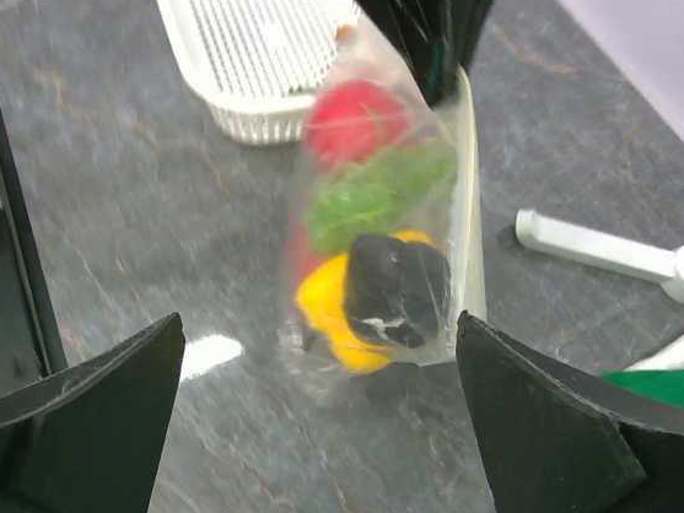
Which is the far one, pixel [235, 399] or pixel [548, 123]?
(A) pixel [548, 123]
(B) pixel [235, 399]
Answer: A
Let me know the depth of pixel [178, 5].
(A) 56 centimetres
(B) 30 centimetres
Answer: A
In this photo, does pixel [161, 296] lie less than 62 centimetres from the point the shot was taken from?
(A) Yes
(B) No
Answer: A
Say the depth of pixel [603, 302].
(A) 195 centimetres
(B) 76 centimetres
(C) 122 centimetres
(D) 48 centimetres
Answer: D
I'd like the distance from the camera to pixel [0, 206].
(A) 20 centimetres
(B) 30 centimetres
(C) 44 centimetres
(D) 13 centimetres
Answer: C
